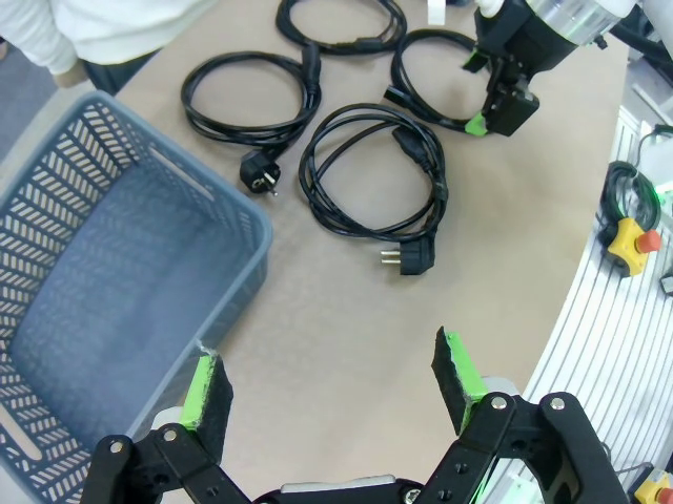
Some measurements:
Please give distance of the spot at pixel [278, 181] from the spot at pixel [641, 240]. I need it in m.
Around 0.595 m.
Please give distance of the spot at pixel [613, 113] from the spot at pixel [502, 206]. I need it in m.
Around 0.320 m.
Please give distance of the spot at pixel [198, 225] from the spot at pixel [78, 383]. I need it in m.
Around 0.219 m.
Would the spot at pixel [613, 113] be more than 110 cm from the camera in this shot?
No.
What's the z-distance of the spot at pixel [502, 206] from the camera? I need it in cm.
Maybe 41.4 cm.
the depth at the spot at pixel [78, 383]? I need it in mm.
The depth is 322 mm.
